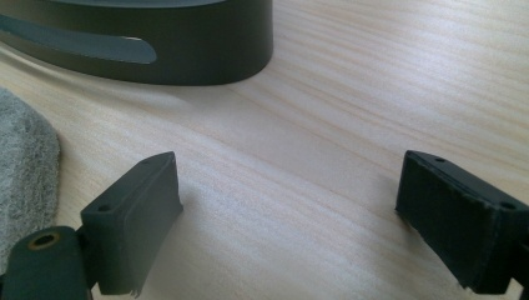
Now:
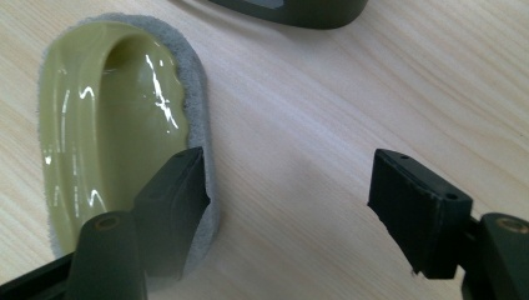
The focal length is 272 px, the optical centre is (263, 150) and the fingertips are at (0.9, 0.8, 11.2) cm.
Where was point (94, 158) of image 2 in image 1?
out of view
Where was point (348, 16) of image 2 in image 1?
[247, 63]
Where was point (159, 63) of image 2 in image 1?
out of view
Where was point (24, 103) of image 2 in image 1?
out of view
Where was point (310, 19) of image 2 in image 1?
[201, 74]
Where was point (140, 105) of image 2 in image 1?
out of view
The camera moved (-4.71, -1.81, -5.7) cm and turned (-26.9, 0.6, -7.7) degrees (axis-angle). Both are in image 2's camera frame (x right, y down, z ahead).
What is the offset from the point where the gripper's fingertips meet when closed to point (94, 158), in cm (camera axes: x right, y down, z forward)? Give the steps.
In image 1: out of view, so can't triangulate
Depth ~ 10.0 cm
Right of the camera = (x - centre x) * depth / focal length = (94 - 263) * 10.0 / 272 = -6.2 cm
Down from the camera = (y - centre y) * depth / focal length = (158 - 150) * 10.0 / 272 = 0.3 cm
From the fingertips = (right, down, depth) - fingertips = (-6.2, 0.3, 10.0) - (0.9, 0.8, 11.2) = (-7.1, -0.5, -1.2) cm
Between the fingers? no
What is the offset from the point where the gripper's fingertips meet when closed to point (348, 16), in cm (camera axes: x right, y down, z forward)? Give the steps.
In image 1: (247, 63)
Lens distortion: small
With the camera's turn undone = (247, 63) rotated by (26.9, -0.6, 7.7) degrees = (265, -121)
Disparity in y = -121 - 16 = -137 px
Pixels from centre = -121 - 150 = -271 px
Depth = (focal length * move down - pixels from centre * move ahead) / disparity = (272 * (-1.81) - (-271) * (-5.7)) / (-137) = (-492.32 - 1544.7) / (-137) = -2037.02 / (-137) = 14.9 cm
Right of the camera = (x - centre x) * depth / focal length = (348 - 263) * 14.9 / 272 = 4.7 cm
Down from the camera = (y - centre y) * depth / focal length = (16 - 150) * 14.9 / 272 = -7.3 cm
From the fingertips = (right, down, depth) - fingertips = (4.7, -7.3, 14.9) - (0.9, 0.8, 11.2) = (3.8, -8.1, 3.7) cm
Between the fingers? no
